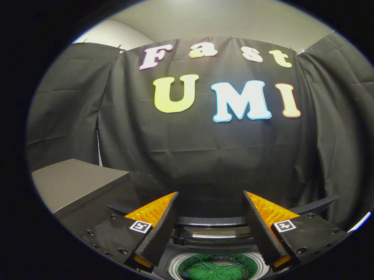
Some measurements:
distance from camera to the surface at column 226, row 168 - 28 in
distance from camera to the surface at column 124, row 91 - 34 in
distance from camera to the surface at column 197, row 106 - 30 in
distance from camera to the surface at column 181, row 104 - 31 in
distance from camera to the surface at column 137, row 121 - 33 in
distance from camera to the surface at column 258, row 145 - 26 in
